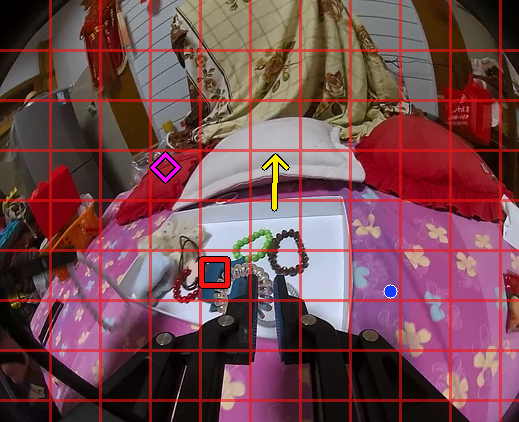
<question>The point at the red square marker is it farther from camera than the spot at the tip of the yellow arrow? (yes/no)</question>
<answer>No.</answer>
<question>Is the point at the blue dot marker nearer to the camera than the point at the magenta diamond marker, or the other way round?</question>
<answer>The point at the blue dot marker.</answer>
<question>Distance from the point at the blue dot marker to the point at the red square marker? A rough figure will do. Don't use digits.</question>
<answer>Twenty centimetres.</answer>
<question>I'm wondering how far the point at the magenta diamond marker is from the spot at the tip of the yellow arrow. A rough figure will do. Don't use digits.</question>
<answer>Thirty-seven centimetres.</answer>
